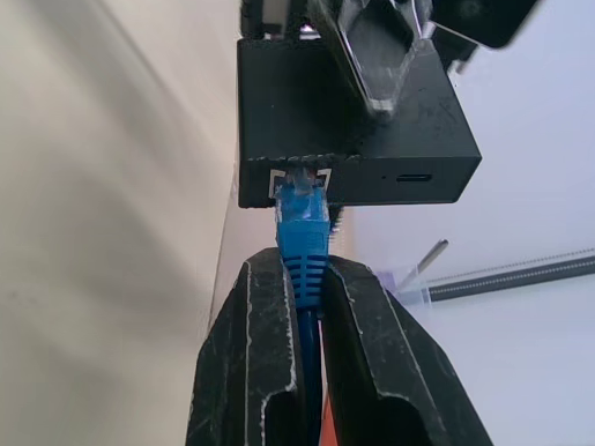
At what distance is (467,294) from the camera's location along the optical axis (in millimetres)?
796

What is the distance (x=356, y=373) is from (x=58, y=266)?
166 millimetres

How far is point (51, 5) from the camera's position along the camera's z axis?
9.05 inches

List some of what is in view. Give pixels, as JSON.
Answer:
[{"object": "blue Ethernet cable", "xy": [304, 229]}]

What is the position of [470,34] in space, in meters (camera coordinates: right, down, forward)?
(0.059, -0.064, 0.158)

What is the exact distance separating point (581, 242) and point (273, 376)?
884 mm

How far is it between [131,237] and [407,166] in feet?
0.573

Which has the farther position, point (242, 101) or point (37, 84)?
point (37, 84)

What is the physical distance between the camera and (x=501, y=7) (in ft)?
0.489

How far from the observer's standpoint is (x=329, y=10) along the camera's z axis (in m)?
0.103

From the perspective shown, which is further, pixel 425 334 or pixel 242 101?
pixel 242 101

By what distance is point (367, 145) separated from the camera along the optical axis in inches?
4.01

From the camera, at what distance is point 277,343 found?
64 millimetres

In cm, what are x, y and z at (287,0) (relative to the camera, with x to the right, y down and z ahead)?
(-0.3, -6.8, 13.7)

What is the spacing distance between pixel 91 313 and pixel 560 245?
817 millimetres

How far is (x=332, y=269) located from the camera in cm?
8.9

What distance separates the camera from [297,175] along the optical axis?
100 millimetres
